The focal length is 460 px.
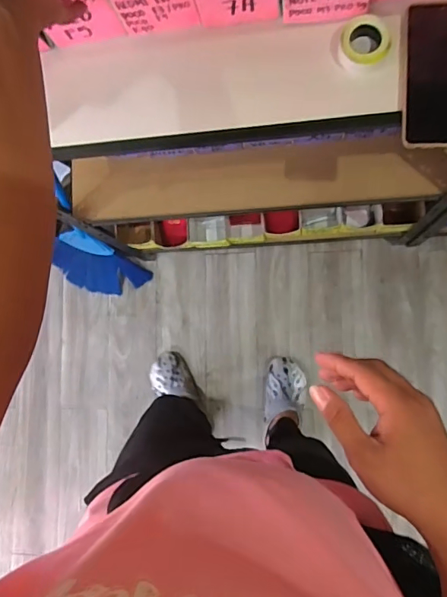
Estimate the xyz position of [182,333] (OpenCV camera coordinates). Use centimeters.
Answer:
(-12.2, 10.2, 136.0)

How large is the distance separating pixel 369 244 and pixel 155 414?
30.28 inches

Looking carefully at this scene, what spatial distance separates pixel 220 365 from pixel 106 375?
356mm

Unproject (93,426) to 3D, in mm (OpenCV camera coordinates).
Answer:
(-400, 393, 1427)

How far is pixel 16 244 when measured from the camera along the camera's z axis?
10.65 inches

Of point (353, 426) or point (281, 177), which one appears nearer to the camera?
point (353, 426)

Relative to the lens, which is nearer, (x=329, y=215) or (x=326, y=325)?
(x=329, y=215)

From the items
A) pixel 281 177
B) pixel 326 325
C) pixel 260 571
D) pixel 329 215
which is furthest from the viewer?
pixel 326 325

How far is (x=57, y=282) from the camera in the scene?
1415 millimetres

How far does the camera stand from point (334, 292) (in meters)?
1.310

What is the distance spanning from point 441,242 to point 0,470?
1.417 meters

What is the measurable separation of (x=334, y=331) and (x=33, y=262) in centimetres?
111.2

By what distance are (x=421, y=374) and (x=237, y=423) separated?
20.26 inches

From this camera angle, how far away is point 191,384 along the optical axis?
134.3 cm

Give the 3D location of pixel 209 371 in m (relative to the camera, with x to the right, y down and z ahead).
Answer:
(-0.041, 0.211, 1.343)

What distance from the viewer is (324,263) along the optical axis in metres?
1.312

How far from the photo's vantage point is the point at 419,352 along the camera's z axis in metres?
1.244

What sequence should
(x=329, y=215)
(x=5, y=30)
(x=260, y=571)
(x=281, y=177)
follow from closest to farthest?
(x=260, y=571), (x=5, y=30), (x=281, y=177), (x=329, y=215)

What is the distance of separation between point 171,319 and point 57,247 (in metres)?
0.405

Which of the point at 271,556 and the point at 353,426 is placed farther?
the point at 353,426

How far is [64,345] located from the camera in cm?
141.3

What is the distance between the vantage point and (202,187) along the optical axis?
0.906 metres

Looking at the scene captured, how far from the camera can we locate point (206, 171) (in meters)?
0.893
